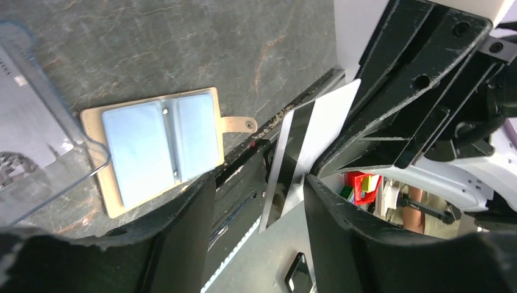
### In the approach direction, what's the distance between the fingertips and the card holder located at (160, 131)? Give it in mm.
approx. 108 mm

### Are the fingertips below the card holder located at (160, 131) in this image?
yes

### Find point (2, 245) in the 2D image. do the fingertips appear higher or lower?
higher

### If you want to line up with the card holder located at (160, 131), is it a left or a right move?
left

